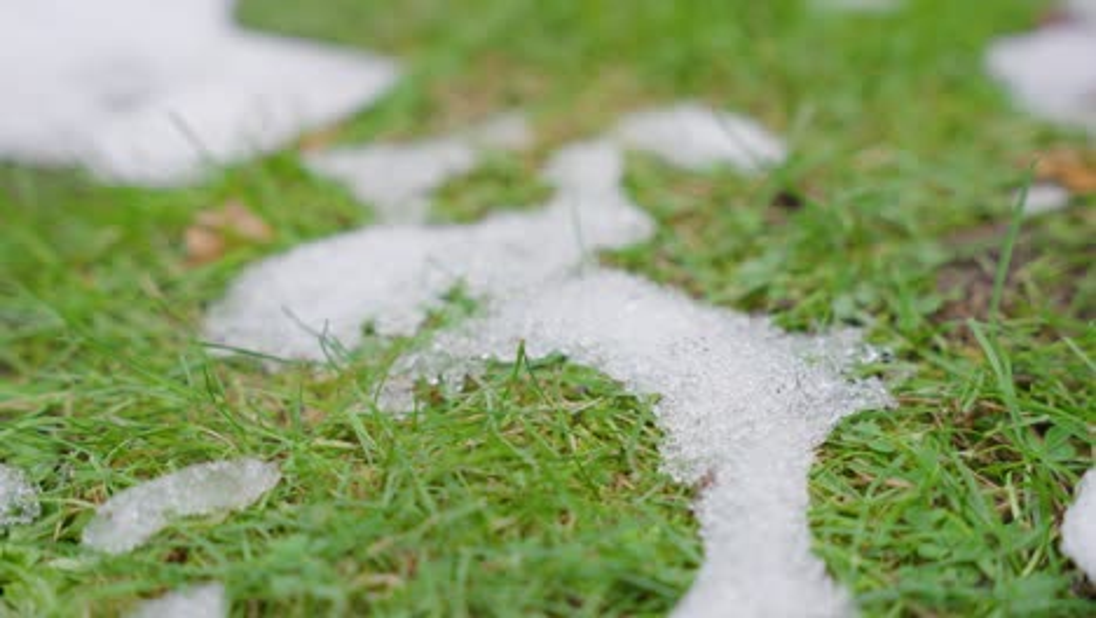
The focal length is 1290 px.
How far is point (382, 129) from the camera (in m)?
0.902
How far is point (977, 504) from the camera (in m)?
0.605
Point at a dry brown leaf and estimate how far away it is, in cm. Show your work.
Position in the image: (223, 232)
Edge pixels: (186, 244), (263, 221)
Size in pixels = sqrt((263 - 186)**2 + (244 - 221)**2) = 80 px
True size ~ 5.0 cm
Distance from the camera = focal length * true size / size in pixels = 1290 * 5.0 / 80 = 80.6 cm
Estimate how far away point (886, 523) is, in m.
0.599
